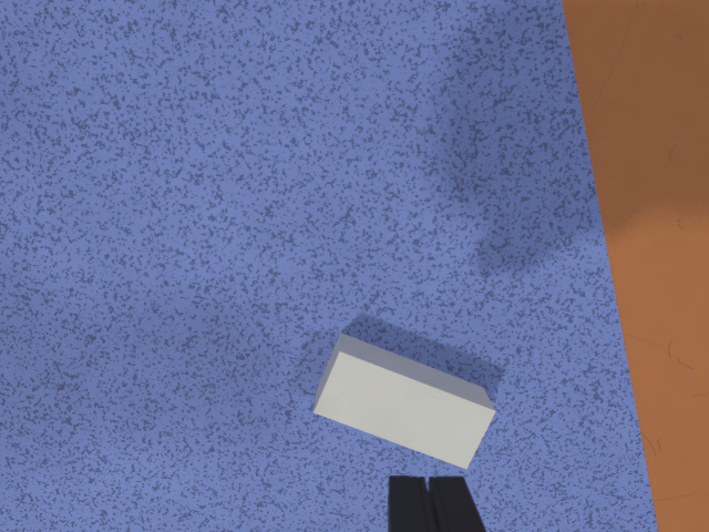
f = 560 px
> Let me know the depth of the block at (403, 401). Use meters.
Approximately 0.235 meters
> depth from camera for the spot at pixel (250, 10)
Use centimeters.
Approximately 22.3 centimeters
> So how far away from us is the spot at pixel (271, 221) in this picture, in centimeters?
Approximately 24.1 centimeters
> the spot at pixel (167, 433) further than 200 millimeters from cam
Yes
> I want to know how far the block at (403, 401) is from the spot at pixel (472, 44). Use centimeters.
Approximately 15.0 centimeters
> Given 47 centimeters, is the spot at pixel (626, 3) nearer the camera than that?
Yes
